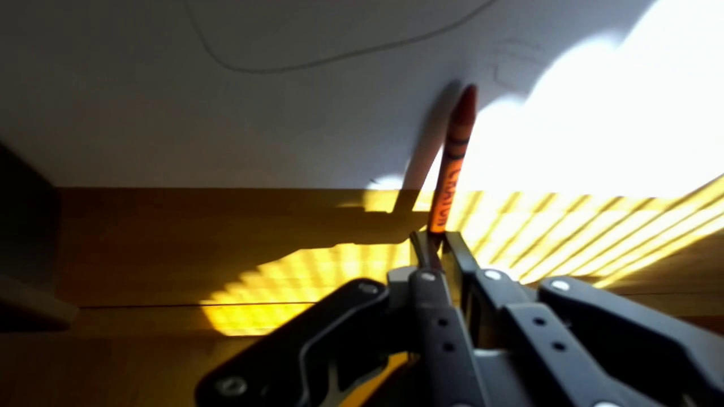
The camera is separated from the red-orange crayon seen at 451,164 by 13.0cm.
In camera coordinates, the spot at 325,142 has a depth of 13.3cm.
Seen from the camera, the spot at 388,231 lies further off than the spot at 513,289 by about 8.1cm.
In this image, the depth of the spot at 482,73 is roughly 10.7cm.
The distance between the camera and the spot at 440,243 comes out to 16.1cm.
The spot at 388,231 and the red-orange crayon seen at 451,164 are 7.6cm apart.
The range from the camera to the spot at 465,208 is 17.9cm.
